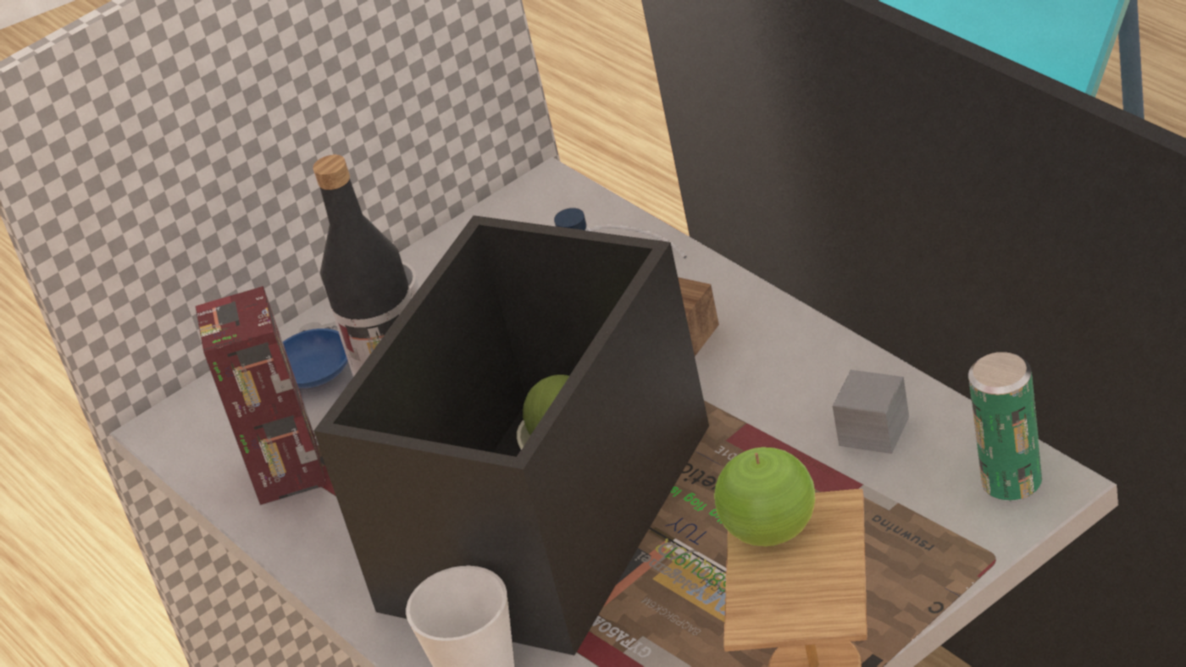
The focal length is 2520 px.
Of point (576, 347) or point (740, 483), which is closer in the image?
point (740, 483)

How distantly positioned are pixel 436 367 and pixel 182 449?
35.1 cm

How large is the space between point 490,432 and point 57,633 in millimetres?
1154

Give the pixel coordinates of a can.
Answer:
(1005,426)

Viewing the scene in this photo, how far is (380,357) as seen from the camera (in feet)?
7.13

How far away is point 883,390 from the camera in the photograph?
2277mm

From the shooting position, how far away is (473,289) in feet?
7.56

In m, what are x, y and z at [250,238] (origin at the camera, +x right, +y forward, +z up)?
(-0.345, 2.537, 0.096)

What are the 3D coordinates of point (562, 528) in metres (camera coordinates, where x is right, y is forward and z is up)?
(-0.026, 2.107, -0.163)

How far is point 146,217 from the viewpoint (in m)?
2.45

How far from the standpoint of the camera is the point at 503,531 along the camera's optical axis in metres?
2.09

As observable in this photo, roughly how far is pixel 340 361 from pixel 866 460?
0.56 m

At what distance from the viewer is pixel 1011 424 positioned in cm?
214.9

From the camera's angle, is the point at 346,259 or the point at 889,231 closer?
the point at 346,259

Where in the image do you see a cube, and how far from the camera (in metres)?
[871, 411], 2.260 metres

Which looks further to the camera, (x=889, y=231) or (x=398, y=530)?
(x=889, y=231)

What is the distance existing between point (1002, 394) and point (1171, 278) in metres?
0.24

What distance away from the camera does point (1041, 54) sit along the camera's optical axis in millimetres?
3099

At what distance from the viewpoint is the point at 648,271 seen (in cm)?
219.7
